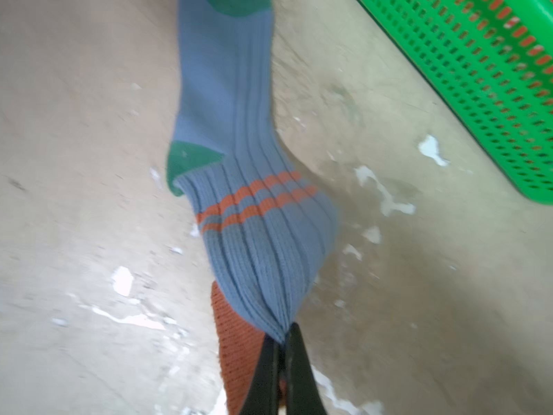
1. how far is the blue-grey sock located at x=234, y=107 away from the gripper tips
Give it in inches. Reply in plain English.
The blue-grey sock located at x=234, y=107 is located 6.1 inches from the end effector's fingertips.
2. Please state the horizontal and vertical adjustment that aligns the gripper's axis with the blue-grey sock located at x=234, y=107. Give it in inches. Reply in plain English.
The alignment correction needed for the blue-grey sock located at x=234, y=107 in the end effector's frame is 1.4 inches to the left and 2.8 inches up.
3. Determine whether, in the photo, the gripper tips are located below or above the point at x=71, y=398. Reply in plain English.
In the photo, the gripper tips are above the point at x=71, y=398.
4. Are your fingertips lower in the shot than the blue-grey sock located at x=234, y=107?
Yes.
